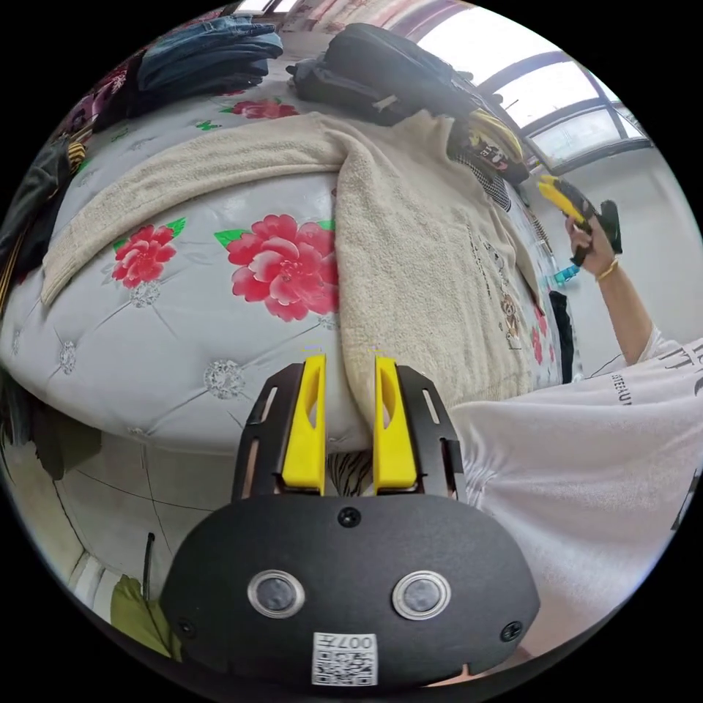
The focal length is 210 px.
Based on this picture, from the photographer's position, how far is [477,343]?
1.258ft

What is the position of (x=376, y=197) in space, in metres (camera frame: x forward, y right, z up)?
(0.298, 0.038, 0.281)

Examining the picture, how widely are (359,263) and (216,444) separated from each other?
0.976 feet

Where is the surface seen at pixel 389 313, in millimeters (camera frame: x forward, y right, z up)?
(289, 49, 63)

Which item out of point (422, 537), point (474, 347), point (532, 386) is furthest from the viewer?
point (532, 386)

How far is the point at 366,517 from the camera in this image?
47 mm

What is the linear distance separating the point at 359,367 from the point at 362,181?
1.054 ft

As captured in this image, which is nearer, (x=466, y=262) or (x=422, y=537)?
(x=422, y=537)

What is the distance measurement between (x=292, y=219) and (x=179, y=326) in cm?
21.6

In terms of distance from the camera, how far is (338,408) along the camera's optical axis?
0.852 ft

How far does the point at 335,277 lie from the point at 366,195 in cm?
16.8

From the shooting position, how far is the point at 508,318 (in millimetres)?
484

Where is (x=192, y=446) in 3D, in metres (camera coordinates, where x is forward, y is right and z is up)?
(0.183, -0.192, -0.104)

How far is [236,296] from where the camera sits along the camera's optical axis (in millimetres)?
219

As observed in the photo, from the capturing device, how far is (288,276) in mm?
252

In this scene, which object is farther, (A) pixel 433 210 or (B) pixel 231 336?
(A) pixel 433 210

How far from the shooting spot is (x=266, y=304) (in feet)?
0.769

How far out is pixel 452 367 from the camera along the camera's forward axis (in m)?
0.329

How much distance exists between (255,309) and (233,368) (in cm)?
7.5

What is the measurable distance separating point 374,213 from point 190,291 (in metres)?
0.299

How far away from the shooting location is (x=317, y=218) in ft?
0.912

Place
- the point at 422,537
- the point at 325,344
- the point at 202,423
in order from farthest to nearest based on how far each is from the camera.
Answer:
the point at 325,344 > the point at 202,423 > the point at 422,537

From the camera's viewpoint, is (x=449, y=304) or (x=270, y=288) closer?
(x=270, y=288)
